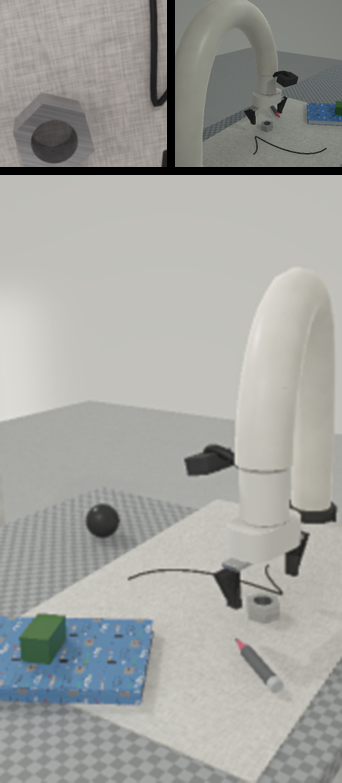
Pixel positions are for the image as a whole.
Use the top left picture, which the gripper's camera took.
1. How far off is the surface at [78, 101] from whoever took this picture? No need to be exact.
7 inches.
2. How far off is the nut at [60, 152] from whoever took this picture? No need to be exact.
7 inches.
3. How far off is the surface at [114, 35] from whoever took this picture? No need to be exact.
7 inches.
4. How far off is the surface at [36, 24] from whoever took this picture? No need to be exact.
7 inches.
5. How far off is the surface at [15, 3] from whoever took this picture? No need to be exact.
7 inches.
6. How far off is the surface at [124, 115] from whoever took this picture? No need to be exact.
8 inches.
